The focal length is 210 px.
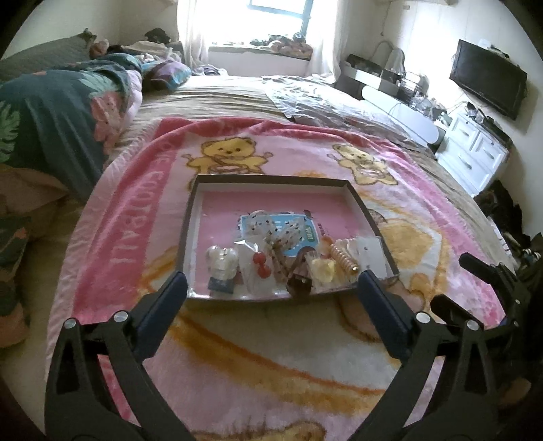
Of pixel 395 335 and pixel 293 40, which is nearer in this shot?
pixel 395 335

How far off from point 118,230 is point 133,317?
0.296 meters

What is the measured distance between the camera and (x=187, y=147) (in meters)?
0.477

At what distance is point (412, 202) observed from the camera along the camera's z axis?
0.465 m

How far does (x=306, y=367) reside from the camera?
19.3 centimetres

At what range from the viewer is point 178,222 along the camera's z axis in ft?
1.044

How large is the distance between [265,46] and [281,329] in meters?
2.931

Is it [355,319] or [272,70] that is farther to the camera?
[272,70]

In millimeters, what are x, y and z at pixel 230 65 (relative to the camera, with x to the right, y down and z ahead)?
(-497, -1864, 2063)

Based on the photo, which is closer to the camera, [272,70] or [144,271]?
[144,271]

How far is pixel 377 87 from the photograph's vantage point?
5.599 feet

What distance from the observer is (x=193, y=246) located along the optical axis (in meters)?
0.289

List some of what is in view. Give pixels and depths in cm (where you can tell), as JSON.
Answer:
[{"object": "black flat television", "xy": [489, 83]}, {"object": "wide bed", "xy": [237, 91], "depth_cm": 94.5}, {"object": "white drawer cabinet", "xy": [475, 152]}]

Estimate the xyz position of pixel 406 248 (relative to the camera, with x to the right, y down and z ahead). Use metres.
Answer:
(0.268, 0.063, 0.349)

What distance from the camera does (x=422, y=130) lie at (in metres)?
1.333

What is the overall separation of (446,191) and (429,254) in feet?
1.443

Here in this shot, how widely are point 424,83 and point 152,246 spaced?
8.446 ft

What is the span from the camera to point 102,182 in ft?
0.991
